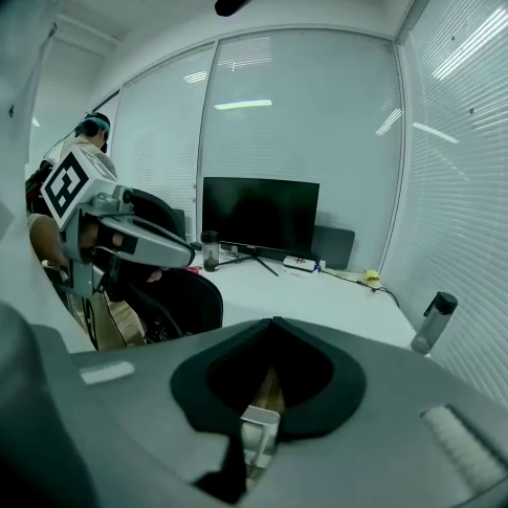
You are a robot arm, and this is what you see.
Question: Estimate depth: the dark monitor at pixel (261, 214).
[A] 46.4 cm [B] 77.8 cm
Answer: B

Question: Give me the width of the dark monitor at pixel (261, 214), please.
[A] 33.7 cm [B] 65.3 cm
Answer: A

